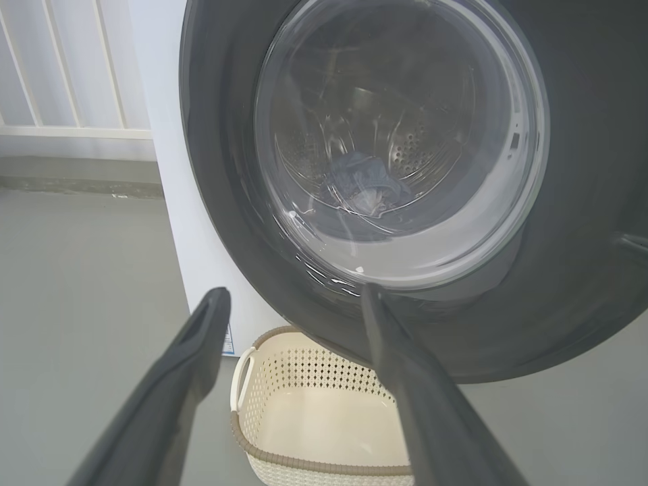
> When you look at this photo, can you tell me which of the two, point [285, 213] or point [98, 296], is positioned farther away from the camera that took it?
[1] point [98, 296]
[2] point [285, 213]
[1]
> Tell me the distance from the viewpoint to point [360, 389].
[1] 23.1 inches
[2] 13.9 inches
[3] 38.5 inches
[1]
> Camera-to-point [122, 316] range?
[1] 27.8 inches
[2] 14.9 inches
[1]
> depth check: point [183, 239] beyond point [83, 313]?
[1] Yes
[2] No
[2]
> In three-dimensional space, how far apart are point [183, 239] and point [285, 213]?
[1] 2.9 inches
[2] 0.6 inches
[3] 6.4 inches
[4] 1.4 inches
[3]
> Where along the depth axis is point [569, 93], counting from the camera?
[1] 13.0 inches
[2] 8.1 inches
[1]
> Determine the distance from point [98, 296] to point [122, 316].
[1] 7.3 inches
[2] 3.9 inches
[2]
